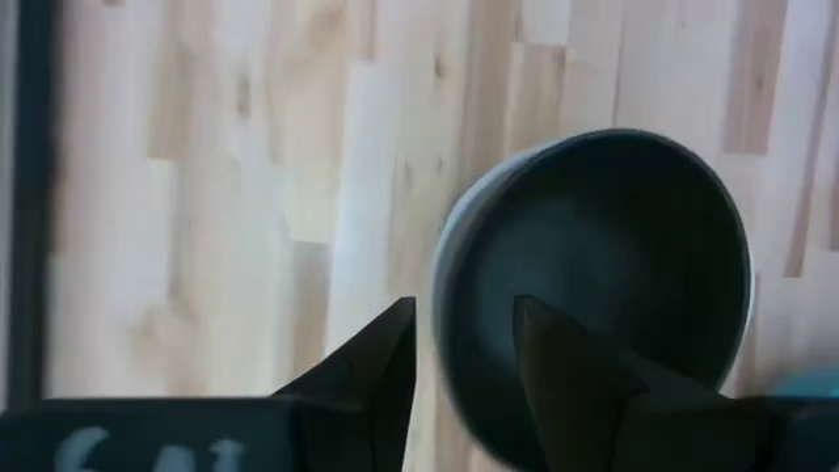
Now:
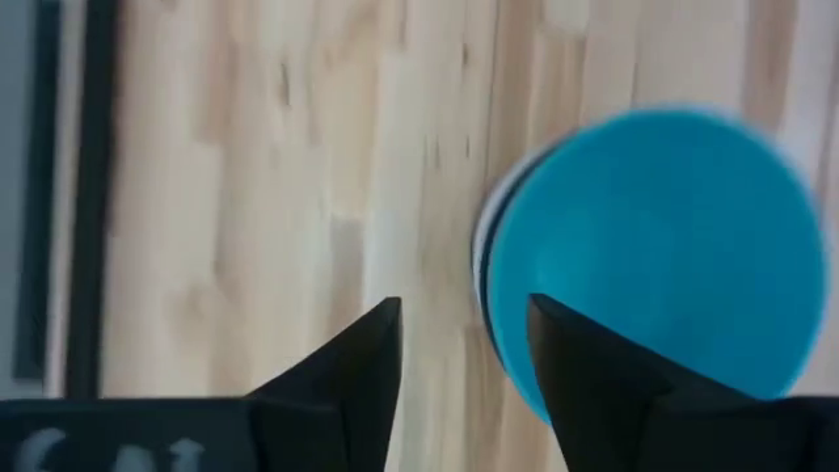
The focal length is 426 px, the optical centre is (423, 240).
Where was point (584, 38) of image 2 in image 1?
[563, 48]
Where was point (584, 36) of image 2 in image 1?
[563, 45]
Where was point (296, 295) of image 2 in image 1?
[259, 319]
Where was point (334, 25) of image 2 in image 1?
[297, 30]
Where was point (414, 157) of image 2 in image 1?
[383, 174]
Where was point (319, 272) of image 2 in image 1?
[282, 294]
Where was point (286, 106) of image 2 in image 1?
[245, 118]
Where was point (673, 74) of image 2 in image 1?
[655, 87]
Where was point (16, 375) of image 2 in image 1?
out of view
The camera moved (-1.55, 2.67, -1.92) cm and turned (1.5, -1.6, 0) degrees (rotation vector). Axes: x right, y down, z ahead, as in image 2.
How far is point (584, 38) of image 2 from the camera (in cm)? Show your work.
Match in image 1: (563, 48)
Lens distortion: small
Without the rotation = (563, 48) rotated by (-1.5, 1.6, 0) degrees = (575, 60)
Disparity in y = 60 − 38 = 22 px
Pixels from centre = 60 − 240 = -180 px
Depth = (focal length × move down − pixels from centre × move ahead) ÷ disparity = (426 × 2.67 − (-180) × (-1.92)) ÷ 22 = (1137.42 − 345.6) ÷ 22 = 791.82 ÷ 22 = 36.0 cm
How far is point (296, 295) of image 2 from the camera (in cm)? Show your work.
Match in image 1: (259, 319)
Lens distortion: small
Without the rotation = (259, 319) rotated by (-1.5, 1.6, 0) degrees = (272, 330)
Disparity in y = 330 − 295 = 35 px
Pixels from centre = 330 − 240 = 90 px
Depth = (focal length × move down − pixels from centre × move ahead) ÷ disparity = (426 × 2.67 − 90 × (-1.92)) ÷ 35 = (1137.42 − (-172.8)) ÷ 35 = 1310.22 ÷ 35 = 37.4 cm
